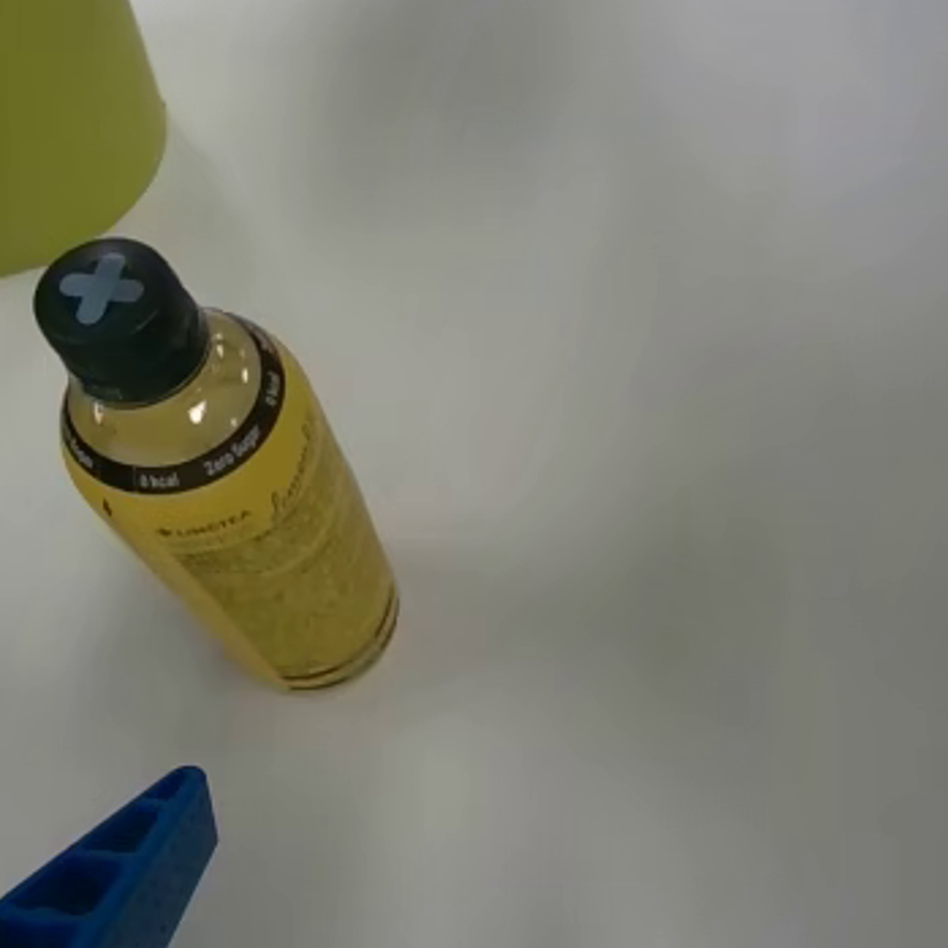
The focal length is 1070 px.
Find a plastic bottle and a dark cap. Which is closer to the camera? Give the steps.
Plastic bottle: at (218, 460), depth ~ 25.3 cm
Dark cap: at (123, 319), depth ~ 22.2 cm
Comparison: 22.2 < 25.3
Closer to the camera: dark cap
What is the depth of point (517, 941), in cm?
35.7
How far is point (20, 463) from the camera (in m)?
0.437
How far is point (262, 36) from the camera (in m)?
0.553
